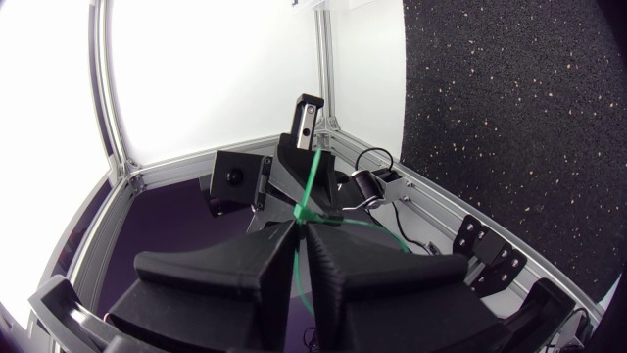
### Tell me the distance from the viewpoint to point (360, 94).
24.3 inches

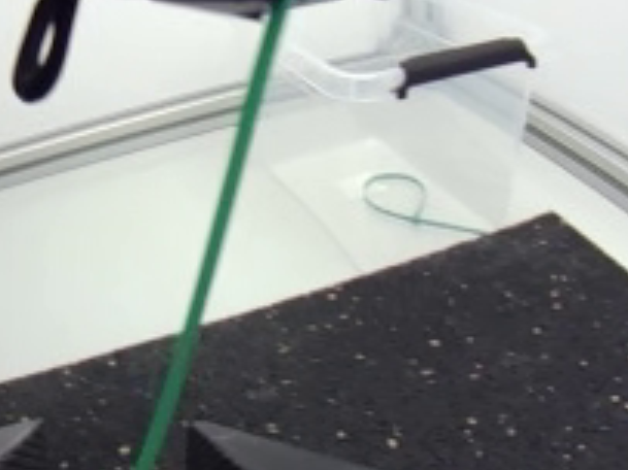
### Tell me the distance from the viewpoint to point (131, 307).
21.3 inches

